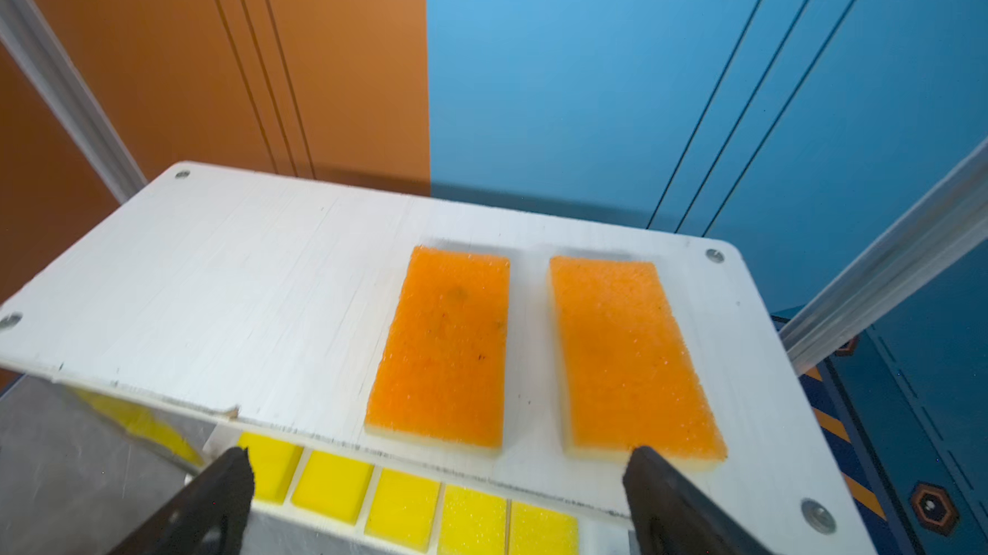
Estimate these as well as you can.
Q: If this photo were mirrored left to right, would the part of the top board near [218, 306] end up on the right half?
[1] yes
[2] no
A: [1]
Q: If the top board near [218, 306] slid sideways at a constant speed, which way, right or left, would get it out of the photo sooner?
[1] left
[2] right
A: [1]
